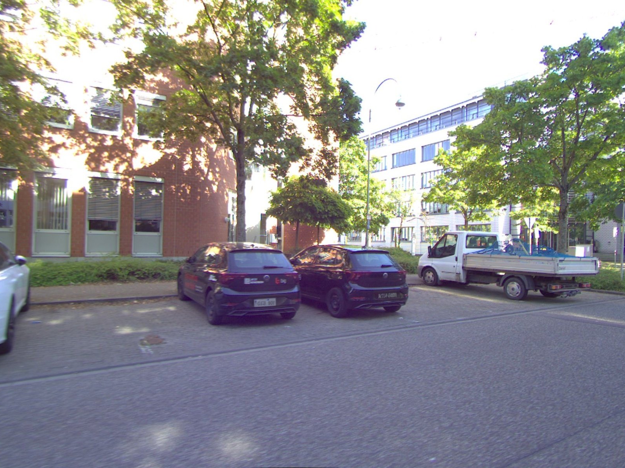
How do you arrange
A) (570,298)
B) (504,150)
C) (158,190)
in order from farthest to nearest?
1. (158,190)
2. (504,150)
3. (570,298)

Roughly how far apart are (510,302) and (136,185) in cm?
1455

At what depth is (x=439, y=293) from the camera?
11373 millimetres

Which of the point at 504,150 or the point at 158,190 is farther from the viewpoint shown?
the point at 158,190

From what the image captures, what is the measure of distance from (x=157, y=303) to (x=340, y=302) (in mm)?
4016

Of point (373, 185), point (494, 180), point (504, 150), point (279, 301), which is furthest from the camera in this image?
point (373, 185)

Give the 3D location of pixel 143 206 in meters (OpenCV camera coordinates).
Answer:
(-7.33, -1.14, 16.43)

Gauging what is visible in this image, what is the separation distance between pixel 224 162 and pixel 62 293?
1175 centimetres

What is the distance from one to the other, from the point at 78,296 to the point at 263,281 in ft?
15.0

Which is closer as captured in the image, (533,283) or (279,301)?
(279,301)

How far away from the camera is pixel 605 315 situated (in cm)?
866

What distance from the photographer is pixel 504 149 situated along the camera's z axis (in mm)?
15210

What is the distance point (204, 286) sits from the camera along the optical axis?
723 centimetres

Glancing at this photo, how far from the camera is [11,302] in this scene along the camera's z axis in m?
5.32

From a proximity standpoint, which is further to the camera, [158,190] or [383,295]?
[158,190]

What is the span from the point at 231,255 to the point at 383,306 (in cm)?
383

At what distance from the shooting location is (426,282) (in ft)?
45.7

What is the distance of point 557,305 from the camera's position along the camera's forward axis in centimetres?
980

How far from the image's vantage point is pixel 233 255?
684cm

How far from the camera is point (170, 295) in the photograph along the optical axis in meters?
9.21

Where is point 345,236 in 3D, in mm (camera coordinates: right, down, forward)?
(5626, 455, 67430)

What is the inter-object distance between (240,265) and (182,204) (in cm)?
1163

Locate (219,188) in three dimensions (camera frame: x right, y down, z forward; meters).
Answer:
(-4.56, -2.15, 18.58)
